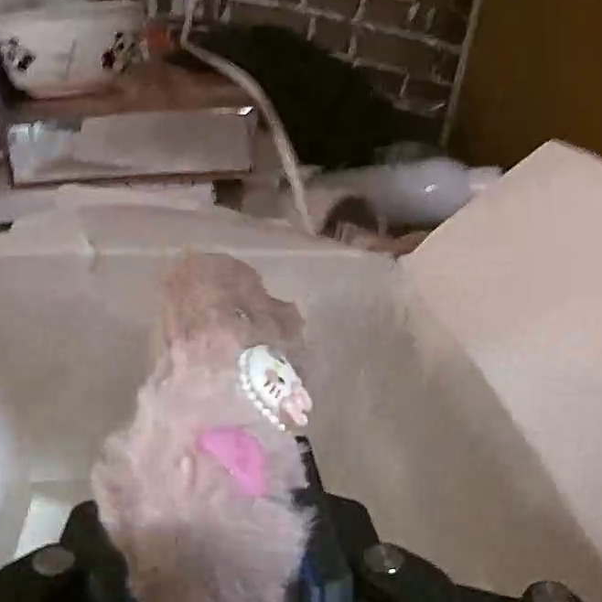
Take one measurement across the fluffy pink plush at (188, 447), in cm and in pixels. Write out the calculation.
Actual span ≈ 3.4 cm
Endpoints: (115, 433), (304, 470)
Span in the image = √((304 − 115)² + (470 − 433)²) = 193 px
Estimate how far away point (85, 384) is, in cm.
19.6
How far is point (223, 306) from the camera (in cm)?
12.8
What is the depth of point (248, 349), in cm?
11.7
